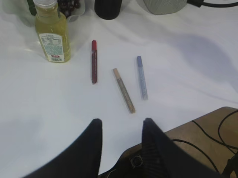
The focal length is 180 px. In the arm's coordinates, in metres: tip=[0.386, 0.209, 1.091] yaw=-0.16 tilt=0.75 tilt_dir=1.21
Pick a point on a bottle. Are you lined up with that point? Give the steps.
Bottle: pixel (52, 33)
Going straight down, the gripper lands at: (94, 145)
Gap right in the image ≈ -0.102 m
Gap up in the image ≈ 0.209 m
Image right, in the arm's axes = (cos(yaw), sin(yaw)) = (cos(-0.16), sin(-0.16)) = (0.987, -0.159)
Image up, in the arm's axes = (-sin(yaw), cos(yaw)) = (0.159, 0.987)
Move = gap right × image right + gap up × image up = -0.102 × (0.987, -0.159) + 0.209 × (0.159, 0.987) = (-0.067, 0.223) m
Target = tip + move = (0.386, 0.209) + (-0.067, 0.223) = (0.319, 0.432) m
Length of the move = √((-0.067)² + 0.223²) = 0.233 m
Lined up (within 0.02 m)? 0.233 ≥ 0.02, so no
